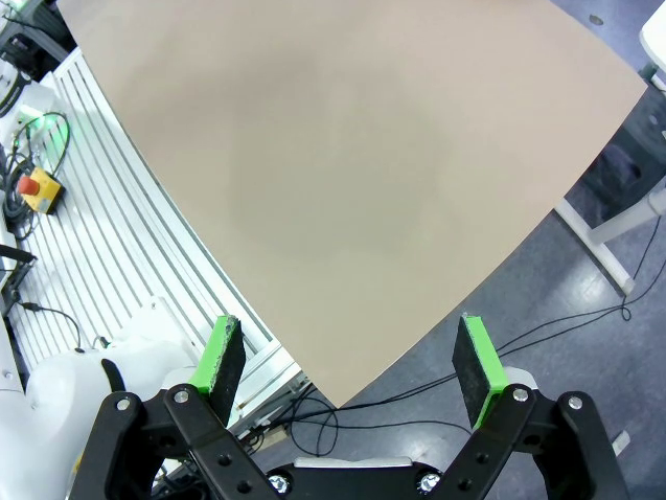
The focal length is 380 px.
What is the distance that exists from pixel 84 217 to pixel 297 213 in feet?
1.73

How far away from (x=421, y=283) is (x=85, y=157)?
0.74 meters

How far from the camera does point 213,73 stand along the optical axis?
474 mm

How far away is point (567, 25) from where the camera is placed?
0.40m

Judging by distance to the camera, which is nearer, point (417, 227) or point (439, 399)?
point (417, 227)

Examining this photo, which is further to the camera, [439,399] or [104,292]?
[439,399]

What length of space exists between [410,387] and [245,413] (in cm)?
80.7

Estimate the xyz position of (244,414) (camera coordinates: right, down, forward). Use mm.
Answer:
(-134, 247, 521)

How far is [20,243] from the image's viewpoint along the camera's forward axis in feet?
2.23

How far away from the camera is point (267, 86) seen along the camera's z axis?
0.45 meters

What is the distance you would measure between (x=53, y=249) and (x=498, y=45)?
0.89 m

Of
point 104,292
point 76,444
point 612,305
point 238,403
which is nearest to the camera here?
point 76,444

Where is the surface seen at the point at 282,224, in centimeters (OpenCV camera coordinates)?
(-5.5, -2.8, 41.0)

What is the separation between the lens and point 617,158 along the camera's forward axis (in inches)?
36.55

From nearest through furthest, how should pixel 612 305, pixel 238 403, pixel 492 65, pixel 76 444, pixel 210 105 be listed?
pixel 76 444
pixel 492 65
pixel 210 105
pixel 238 403
pixel 612 305

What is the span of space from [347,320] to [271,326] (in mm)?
81

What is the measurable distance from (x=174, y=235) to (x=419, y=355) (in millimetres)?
908

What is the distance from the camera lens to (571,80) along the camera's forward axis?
38.5 centimetres

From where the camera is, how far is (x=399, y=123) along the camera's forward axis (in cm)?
41.0

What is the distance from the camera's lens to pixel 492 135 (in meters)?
0.39

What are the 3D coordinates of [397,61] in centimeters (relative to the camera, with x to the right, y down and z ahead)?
(8.0, -23.6, 42.7)

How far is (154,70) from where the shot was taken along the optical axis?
1.642 feet

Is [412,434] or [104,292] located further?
[412,434]
